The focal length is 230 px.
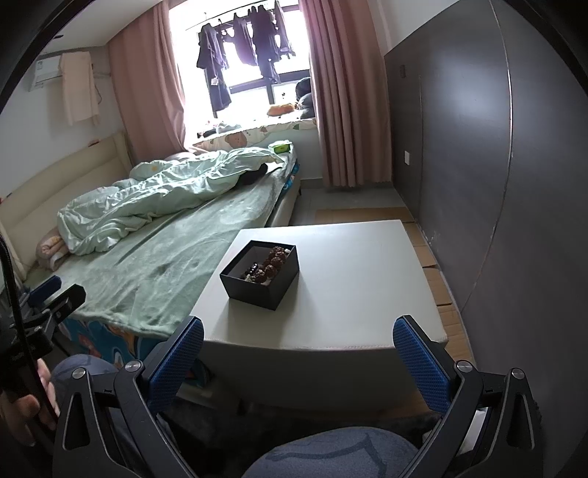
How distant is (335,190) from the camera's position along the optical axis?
1903mm

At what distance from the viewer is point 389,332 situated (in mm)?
296

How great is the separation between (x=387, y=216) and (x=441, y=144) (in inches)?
27.37

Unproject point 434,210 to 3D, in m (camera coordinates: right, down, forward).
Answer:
(0.707, -0.224, 1.003)

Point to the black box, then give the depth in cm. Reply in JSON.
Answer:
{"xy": [259, 274], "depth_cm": 35.6}

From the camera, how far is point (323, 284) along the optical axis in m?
0.411

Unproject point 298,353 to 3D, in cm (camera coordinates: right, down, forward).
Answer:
(0.1, 14.4, 30.4)

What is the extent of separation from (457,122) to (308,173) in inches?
57.01

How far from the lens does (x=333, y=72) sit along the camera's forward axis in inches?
49.62

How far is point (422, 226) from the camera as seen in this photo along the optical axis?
1209 millimetres

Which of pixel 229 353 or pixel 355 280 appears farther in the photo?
pixel 355 280

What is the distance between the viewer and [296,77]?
2.104 metres

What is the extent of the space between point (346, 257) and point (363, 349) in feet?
0.717

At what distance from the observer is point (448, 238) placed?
2.803 feet

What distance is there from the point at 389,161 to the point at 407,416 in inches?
69.23

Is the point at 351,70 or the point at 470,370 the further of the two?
the point at 351,70

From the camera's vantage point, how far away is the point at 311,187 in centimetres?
199.8

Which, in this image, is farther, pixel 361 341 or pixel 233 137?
pixel 233 137
